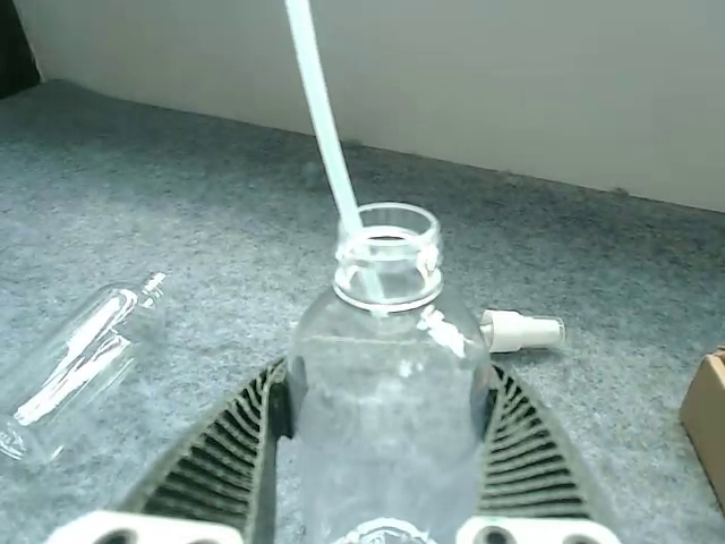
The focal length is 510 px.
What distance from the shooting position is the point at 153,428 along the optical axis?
0.798 feet

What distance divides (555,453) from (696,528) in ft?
0.551

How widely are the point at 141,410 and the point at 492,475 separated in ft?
0.696

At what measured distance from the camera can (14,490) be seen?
0.217m

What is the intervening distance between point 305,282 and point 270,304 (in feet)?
0.096

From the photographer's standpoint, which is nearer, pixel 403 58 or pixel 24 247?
pixel 24 247

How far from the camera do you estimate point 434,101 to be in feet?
1.485

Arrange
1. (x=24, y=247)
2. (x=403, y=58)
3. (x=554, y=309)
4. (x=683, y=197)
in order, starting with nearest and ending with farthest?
(x=554, y=309) < (x=24, y=247) < (x=683, y=197) < (x=403, y=58)

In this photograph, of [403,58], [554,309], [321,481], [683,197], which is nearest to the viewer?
[321,481]

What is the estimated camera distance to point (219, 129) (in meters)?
0.543

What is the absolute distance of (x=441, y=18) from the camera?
41.1 cm

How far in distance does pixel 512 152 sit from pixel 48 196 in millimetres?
396

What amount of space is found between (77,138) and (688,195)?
0.569 m

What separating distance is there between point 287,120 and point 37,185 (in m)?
0.235

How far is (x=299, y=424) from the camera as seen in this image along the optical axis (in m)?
0.111

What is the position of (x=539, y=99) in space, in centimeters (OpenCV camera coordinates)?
(13.2, -14.0, 41.3)

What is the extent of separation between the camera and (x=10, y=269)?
0.345 metres

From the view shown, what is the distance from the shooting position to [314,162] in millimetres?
479

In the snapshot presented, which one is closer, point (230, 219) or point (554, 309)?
point (554, 309)

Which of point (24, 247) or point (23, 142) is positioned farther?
point (23, 142)

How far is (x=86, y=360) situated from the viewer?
0.915ft

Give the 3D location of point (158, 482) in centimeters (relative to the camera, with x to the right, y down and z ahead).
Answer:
(-3.5, 3.4, 8.3)

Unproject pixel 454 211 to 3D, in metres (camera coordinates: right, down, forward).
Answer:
(0.063, -0.048, 0.404)
